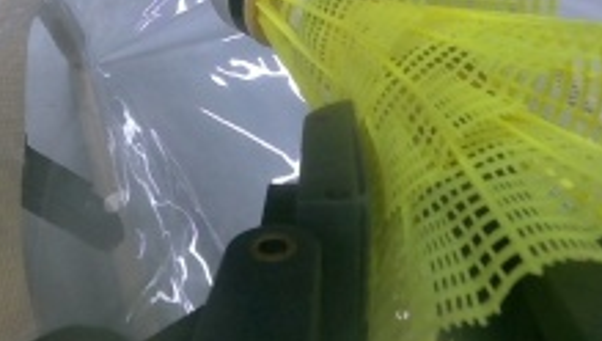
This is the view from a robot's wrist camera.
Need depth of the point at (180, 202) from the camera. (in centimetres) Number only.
28.2
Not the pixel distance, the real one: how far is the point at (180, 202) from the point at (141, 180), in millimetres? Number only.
21
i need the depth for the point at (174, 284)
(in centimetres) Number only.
26.8
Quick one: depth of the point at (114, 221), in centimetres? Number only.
21.1
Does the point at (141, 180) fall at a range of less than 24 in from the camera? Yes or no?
yes
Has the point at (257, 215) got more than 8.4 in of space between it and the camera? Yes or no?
yes
